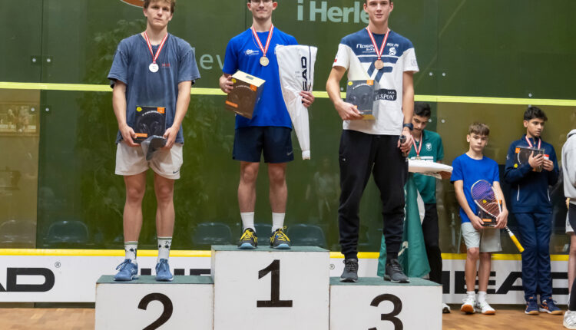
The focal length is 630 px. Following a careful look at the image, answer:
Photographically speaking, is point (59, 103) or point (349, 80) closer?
point (349, 80)

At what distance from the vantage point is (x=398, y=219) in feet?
12.3

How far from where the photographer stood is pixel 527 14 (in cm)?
579

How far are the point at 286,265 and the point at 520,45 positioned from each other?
137 inches

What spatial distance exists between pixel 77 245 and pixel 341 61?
114 inches

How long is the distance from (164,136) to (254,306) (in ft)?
3.62

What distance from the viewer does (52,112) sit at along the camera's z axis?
17.4 ft

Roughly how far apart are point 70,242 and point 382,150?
9.66 ft

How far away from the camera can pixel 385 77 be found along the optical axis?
3.67m

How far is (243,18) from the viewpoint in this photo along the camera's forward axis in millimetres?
5469

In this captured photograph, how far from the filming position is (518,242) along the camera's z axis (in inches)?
203

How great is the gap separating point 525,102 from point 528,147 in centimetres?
52

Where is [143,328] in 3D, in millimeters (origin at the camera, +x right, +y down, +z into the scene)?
(-796, 902, 3441)

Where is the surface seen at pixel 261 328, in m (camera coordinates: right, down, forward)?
(-0.15, 0.93, 3.57)

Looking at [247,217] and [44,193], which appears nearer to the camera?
[247,217]

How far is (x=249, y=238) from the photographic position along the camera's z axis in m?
3.83

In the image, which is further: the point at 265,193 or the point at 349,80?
the point at 265,193

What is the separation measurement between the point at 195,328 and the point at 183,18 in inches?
116

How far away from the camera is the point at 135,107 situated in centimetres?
360

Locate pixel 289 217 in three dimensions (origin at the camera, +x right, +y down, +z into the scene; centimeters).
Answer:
(2, 46, 546)

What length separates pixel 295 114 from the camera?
3881 mm
